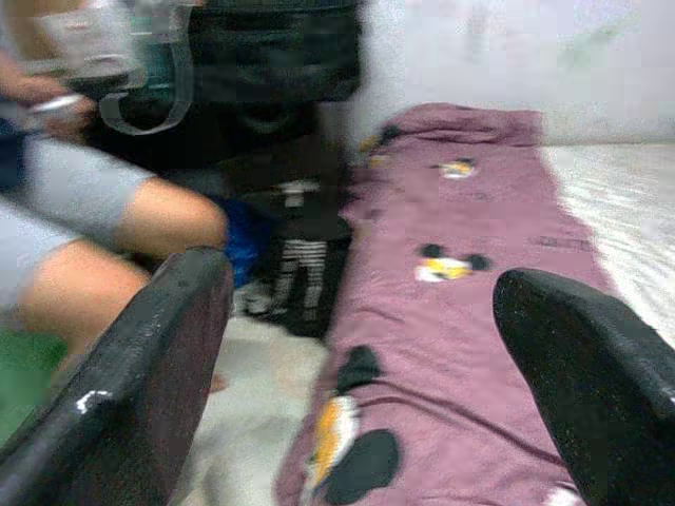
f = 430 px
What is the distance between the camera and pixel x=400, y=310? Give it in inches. 27 in
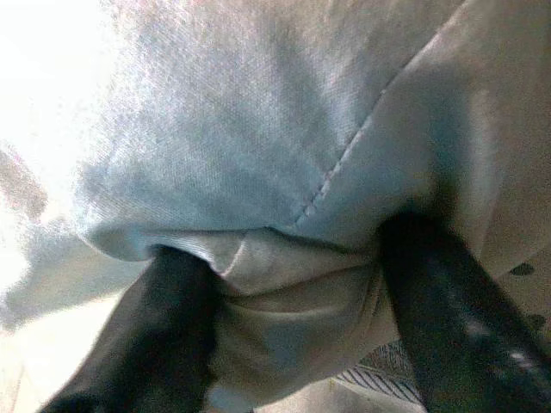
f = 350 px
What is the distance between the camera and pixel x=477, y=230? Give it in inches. 3 in
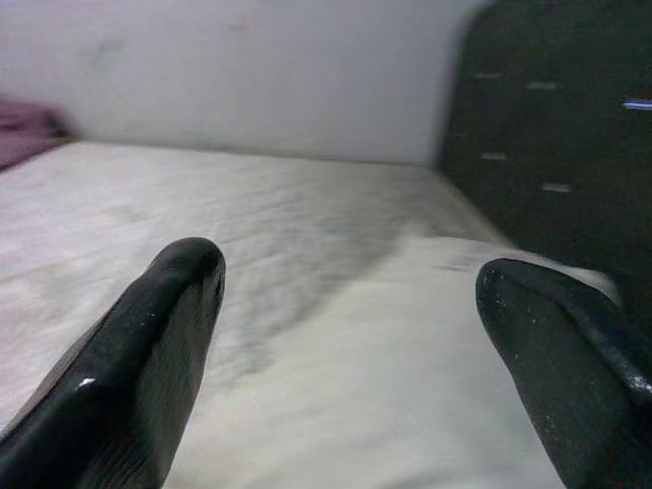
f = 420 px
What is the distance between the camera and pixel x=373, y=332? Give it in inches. 16 in
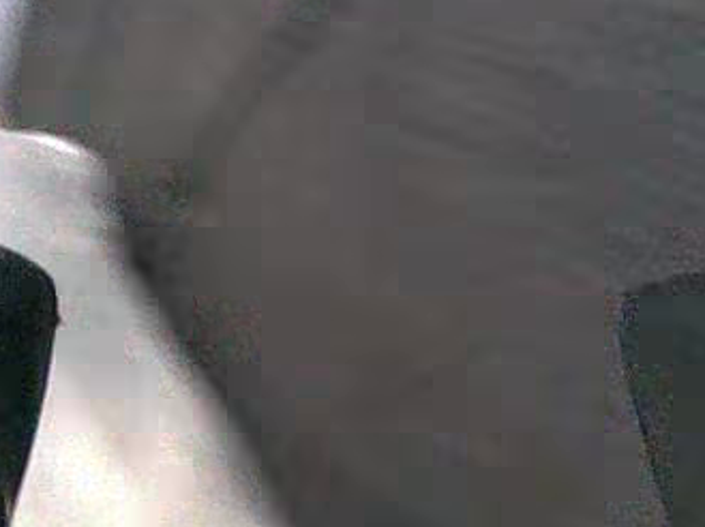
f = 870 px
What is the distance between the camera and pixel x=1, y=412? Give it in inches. 3 in
